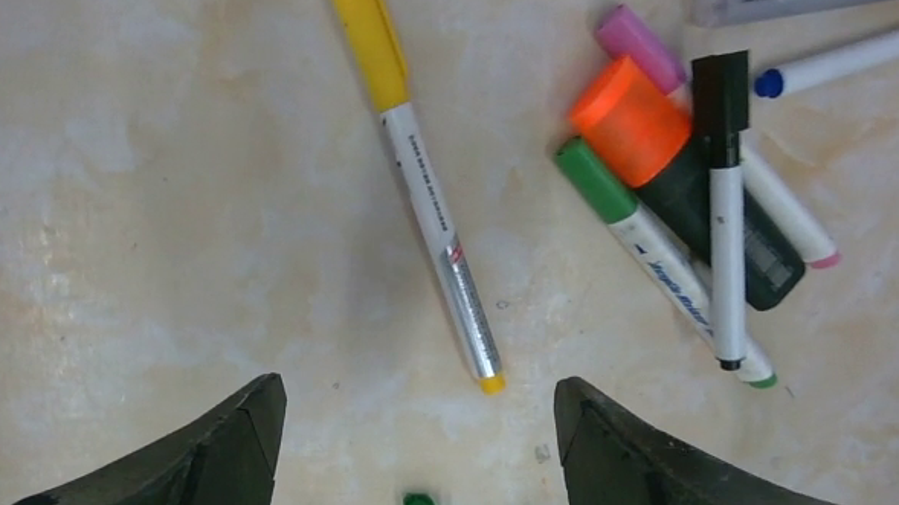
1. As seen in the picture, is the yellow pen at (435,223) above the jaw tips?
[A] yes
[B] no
A
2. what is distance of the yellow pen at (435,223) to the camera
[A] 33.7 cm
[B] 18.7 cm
B
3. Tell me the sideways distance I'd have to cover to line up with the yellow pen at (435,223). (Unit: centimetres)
right 0.4 cm
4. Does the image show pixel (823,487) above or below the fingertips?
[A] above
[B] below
B
